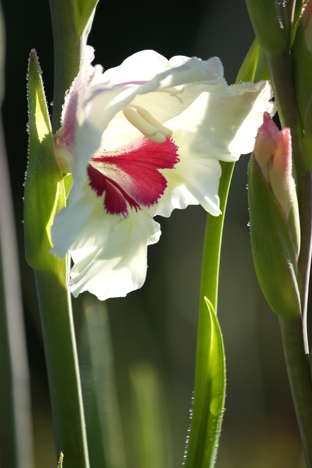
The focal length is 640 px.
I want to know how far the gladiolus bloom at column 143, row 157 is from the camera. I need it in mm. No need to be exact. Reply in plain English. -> As far as I can tell, the gladiolus bloom at column 143, row 157 is 162 mm from the camera.
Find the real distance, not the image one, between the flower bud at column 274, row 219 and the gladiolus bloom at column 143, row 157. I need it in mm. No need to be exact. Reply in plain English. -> Going straight from the flower bud at column 274, row 219 to the gladiolus bloom at column 143, row 157 covers 37 mm.
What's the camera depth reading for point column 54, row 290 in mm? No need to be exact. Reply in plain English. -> The distance between the lens and point column 54, row 290 is 148 mm.
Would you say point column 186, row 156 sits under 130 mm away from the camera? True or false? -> False.
